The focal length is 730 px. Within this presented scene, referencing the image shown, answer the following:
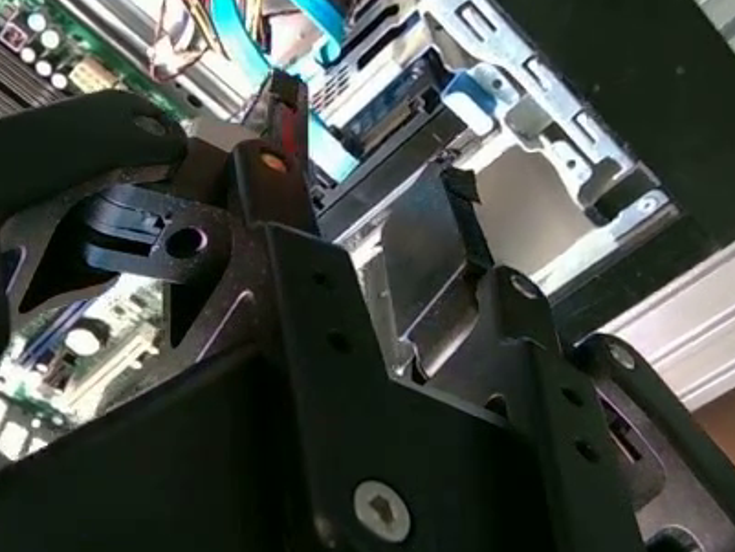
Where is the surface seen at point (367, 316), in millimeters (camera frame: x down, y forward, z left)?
(5, 89, 0)

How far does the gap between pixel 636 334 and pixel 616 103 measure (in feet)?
1.006

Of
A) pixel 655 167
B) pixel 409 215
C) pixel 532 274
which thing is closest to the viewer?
pixel 409 215

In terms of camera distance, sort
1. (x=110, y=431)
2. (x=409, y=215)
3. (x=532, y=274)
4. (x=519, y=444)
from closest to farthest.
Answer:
(x=110, y=431), (x=519, y=444), (x=409, y=215), (x=532, y=274)

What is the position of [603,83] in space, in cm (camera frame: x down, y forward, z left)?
(-5.1, 19.1, -6.2)

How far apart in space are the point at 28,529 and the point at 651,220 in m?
0.203

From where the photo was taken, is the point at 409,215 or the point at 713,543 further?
the point at 409,215

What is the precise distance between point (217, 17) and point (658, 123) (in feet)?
0.399

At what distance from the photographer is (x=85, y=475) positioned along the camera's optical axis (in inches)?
2.40

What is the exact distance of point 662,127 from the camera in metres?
0.199

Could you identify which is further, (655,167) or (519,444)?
(655,167)

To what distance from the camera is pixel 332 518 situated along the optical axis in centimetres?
6.3

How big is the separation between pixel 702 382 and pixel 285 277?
0.474m

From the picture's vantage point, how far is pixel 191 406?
0.073 metres

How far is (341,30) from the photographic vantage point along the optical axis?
25.2cm

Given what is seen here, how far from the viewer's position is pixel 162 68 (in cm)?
34.4

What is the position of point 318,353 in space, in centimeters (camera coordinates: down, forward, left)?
(0.8, 7.9, 0.5)

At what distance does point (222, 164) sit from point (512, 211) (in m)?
0.203

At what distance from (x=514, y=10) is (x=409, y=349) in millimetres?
96

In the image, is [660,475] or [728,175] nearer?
[660,475]

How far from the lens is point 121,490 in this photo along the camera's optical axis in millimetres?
62

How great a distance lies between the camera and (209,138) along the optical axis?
119 millimetres

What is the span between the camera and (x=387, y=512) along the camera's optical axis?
0.221 feet
